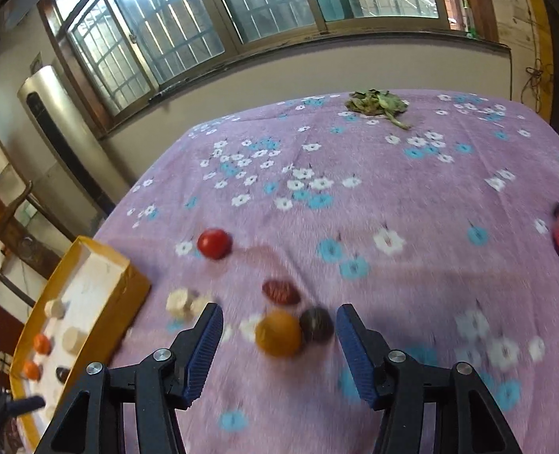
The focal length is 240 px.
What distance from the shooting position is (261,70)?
1017 millimetres

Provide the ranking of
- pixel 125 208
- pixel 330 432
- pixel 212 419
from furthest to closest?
pixel 125 208, pixel 212 419, pixel 330 432

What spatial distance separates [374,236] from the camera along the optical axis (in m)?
0.20

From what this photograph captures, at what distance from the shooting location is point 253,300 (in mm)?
191

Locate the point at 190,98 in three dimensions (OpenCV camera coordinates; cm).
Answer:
(-50.9, -75.4, 120.9)

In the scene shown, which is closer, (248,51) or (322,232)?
(322,232)

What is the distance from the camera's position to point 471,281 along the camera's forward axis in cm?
13.9

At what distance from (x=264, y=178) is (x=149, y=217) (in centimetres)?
20.3

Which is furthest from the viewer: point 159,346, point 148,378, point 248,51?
point 248,51

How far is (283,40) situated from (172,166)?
3.222 ft

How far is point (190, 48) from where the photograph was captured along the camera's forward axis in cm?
116.6

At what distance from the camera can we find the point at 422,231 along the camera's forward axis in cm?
18.4

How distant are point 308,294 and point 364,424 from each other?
104 mm

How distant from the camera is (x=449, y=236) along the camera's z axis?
0.17m

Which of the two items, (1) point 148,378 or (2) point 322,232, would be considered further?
(2) point 322,232

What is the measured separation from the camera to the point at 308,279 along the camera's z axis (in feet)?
0.62

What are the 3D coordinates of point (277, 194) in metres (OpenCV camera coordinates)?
(-0.002, -0.038, 0.280)

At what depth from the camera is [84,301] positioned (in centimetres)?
26.4

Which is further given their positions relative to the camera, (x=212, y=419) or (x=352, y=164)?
(x=352, y=164)

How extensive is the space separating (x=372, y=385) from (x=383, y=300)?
10.3 centimetres

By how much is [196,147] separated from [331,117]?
270 mm

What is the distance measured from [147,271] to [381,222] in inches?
10.58

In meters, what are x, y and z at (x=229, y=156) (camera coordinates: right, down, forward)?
(-0.086, -0.123, 0.401)
